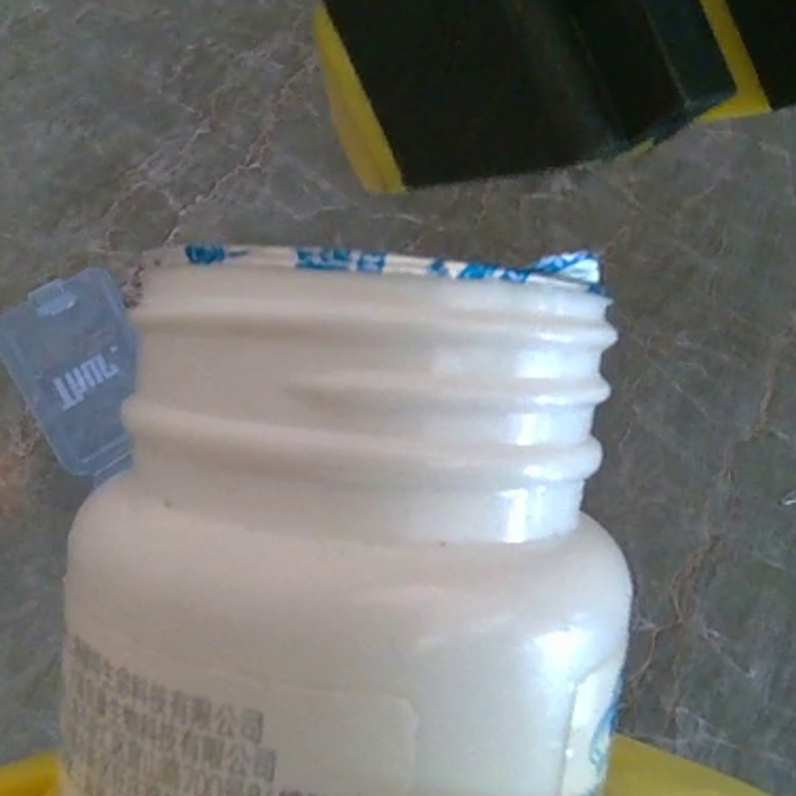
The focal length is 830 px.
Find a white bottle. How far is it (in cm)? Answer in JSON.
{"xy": [347, 598], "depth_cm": 5.3}
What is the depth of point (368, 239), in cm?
25.1
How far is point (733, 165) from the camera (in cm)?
29.7
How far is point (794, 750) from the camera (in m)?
0.21
